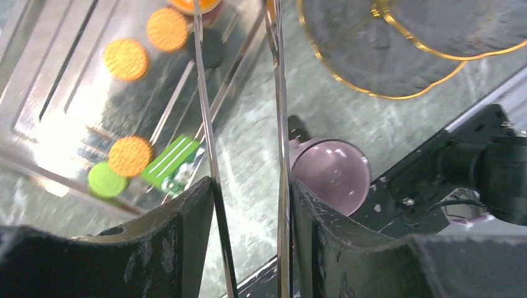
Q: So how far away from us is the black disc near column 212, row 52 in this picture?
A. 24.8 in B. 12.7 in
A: B.
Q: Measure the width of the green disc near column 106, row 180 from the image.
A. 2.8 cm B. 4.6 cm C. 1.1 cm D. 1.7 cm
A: B.
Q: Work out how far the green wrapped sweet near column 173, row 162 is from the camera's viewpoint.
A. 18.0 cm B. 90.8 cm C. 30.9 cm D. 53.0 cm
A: C.
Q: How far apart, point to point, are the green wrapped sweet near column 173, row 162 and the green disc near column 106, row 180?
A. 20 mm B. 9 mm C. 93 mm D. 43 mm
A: C.
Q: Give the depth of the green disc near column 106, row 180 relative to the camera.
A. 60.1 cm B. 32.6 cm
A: B.
